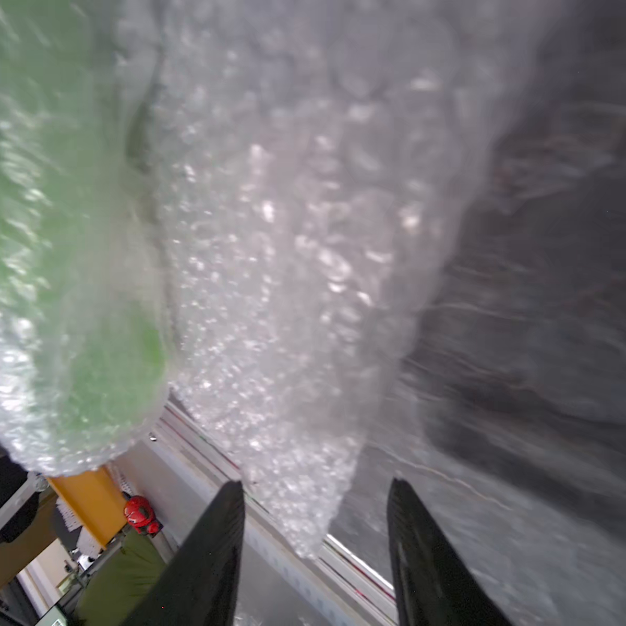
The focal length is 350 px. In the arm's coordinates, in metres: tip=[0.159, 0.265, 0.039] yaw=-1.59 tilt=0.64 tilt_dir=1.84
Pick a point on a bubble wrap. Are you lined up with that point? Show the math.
Bubble wrap: at (16, 279)
Where the gripper would land if lowered vertically: (367, 424)
Gap right in the image ~ -0.088 m
Gap up in the image ~ 0.045 m
Image right, in the arm's axes = (cos(yaw), sin(yaw)) = (cos(-1.59), sin(-1.59)) = (-0.019, -1.000)
Image up, in the arm's axes = (-sin(yaw), cos(yaw)) = (1.000, -0.019)
Move = gap right * image right + gap up * image up = -0.088 * (-0.019, -1.000) + 0.045 * (1.000, -0.019) = (0.047, 0.087) m
New position = tip + move = (0.159, 0.265) + (0.047, 0.087) = (0.206, 0.352) m
Distance to move = sqrt(0.047**2 + 0.087**2) = 0.099 m
Lined up (within 0.02 m)? 0.099 >= 0.02, so no
